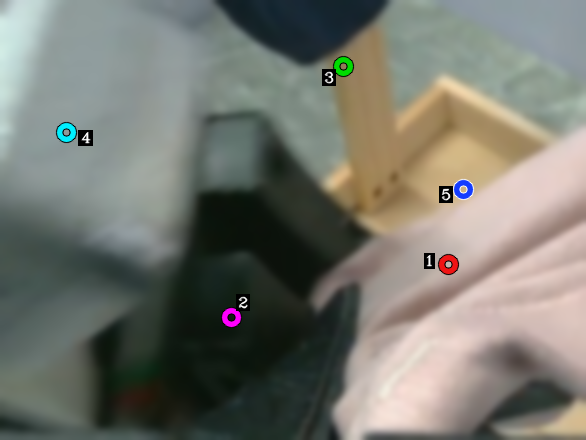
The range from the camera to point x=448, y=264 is 13.2 centimetres.
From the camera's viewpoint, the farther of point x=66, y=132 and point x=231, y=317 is point x=231, y=317.
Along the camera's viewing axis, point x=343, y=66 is 53.1 centimetres out.
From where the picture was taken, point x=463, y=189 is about 66.1 centimetres away.
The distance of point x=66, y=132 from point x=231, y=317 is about 5.5 centimetres.
